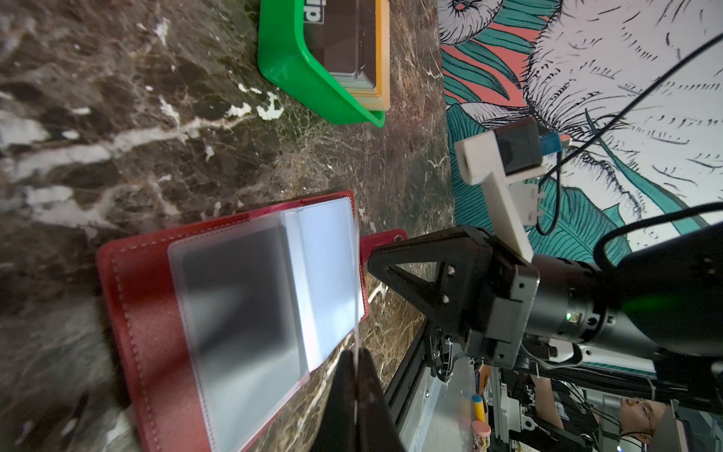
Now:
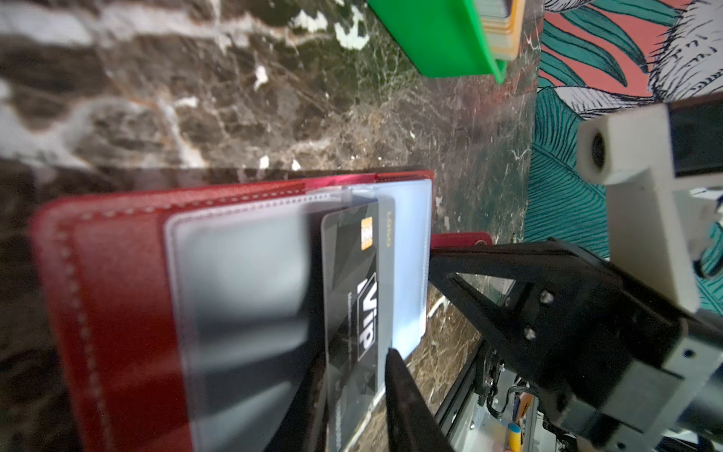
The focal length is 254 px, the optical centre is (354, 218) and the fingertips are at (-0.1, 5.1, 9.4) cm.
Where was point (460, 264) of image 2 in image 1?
[392, 258]
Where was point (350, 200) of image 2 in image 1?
[283, 220]
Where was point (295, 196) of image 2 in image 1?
[243, 223]
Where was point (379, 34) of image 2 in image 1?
[291, 104]
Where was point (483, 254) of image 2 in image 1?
[407, 247]
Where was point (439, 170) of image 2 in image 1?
[358, 188]
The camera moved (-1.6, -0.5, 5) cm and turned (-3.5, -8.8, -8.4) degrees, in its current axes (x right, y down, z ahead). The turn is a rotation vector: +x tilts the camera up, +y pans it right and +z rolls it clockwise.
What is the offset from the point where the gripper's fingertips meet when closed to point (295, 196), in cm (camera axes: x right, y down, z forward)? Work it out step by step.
Same point in image 1: (243, 223)
Lens distortion: small
Without the rotation = (243, 223) rotated by (3.5, 8.8, 8.4) degrees = (288, 195)
Shift in x = 288 - 295 = -7 px, too small to triangulate
Estimated depth ≈ 7.6 cm
Right of the camera = (x - centre x) · depth / focal length = (295 - 354) · 7.6 / 254 = -1.8 cm
Down from the camera = (y - centre y) · depth / focal length = (196 - 218) · 7.6 / 254 = -0.7 cm
From the fingertips = (right, down, depth) - fingertips = (-1.8, -0.7, 7.6) - (-0.1, 5.1, 9.4) = (-1.7, -5.8, -1.8) cm
Between the fingers? no
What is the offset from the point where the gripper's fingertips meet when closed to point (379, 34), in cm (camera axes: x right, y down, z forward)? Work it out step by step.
Same point in image 1: (291, 104)
Lens distortion: small
Without the rotation = (291, 104) rotated by (3.5, 8.8, 8.4) degrees = (348, 82)
Shift in y = 82 - 34 = 48 px
Pixels from centre = 82 - 218 = -136 px
Depth = (focal length · move down - pixels from centre · move ahead) / shift = (254 · (-0.5) - (-136) · 5) / 48 = (-127 - (-680)) / 48 = 553 / 48 = 11.5 cm
Right of the camera ≈ 1.2 cm
Down from the camera ≈ -7.8 cm
From the fingertips = (right, down, depth) - fingertips = (1.2, -7.8, 11.5) - (-0.1, 5.1, 9.4) = (1.3, -12.9, 2.1) cm
Between the fingers? no
